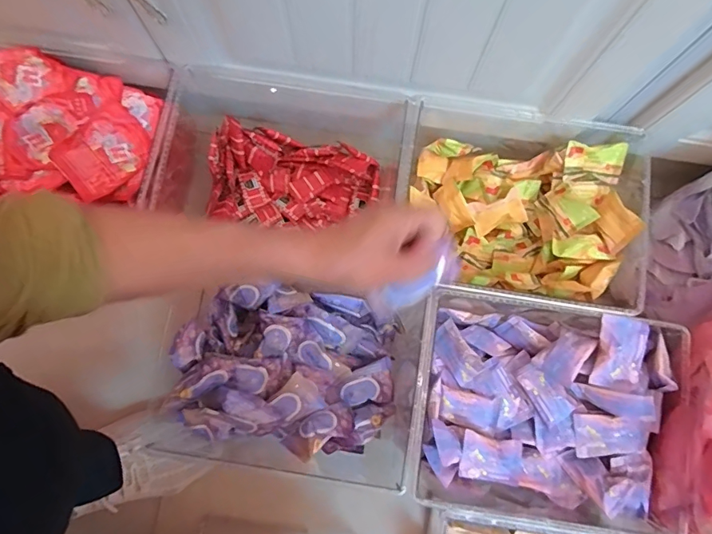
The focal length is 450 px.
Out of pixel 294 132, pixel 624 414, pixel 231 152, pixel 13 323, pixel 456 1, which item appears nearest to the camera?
pixel 13 323

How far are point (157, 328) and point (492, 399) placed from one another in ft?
1.381

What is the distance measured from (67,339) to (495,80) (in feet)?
1.895

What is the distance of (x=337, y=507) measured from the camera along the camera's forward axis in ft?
1.804

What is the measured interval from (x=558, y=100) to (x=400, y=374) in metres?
0.339

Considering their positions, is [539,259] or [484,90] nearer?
[484,90]

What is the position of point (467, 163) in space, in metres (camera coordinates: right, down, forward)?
(0.132, -0.123, 0.535)

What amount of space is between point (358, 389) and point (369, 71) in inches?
13.28

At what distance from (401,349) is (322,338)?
3.90 inches

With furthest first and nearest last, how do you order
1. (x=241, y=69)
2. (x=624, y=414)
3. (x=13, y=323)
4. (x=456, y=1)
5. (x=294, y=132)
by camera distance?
1. (x=294, y=132)
2. (x=241, y=69)
3. (x=624, y=414)
4. (x=456, y=1)
5. (x=13, y=323)

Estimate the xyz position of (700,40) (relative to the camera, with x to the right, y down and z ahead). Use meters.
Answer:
(0.292, -0.192, 0.385)

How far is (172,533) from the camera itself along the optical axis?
53.2 centimetres

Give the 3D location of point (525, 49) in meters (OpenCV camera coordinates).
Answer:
(0.150, -0.193, 0.402)

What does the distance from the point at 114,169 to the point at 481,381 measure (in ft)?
1.542

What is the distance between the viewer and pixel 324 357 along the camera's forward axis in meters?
0.499

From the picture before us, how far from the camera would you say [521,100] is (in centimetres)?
47.2

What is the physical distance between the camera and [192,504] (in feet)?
1.769

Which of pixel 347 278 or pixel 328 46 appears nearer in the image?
pixel 347 278

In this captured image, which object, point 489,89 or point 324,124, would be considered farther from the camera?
point 324,124

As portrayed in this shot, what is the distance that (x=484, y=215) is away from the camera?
54.1 cm

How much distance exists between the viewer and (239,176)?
58.6 cm

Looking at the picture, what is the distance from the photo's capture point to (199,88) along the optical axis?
1.780ft

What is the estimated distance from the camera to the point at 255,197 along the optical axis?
1.884 feet
